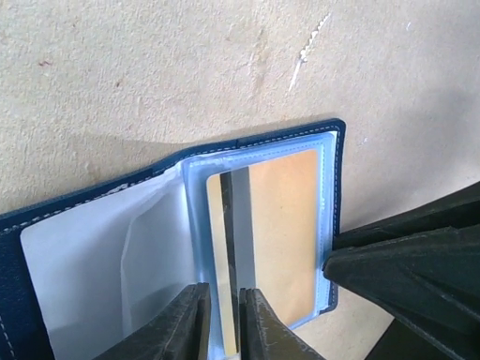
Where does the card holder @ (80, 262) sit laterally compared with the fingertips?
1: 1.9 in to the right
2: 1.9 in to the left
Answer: 2
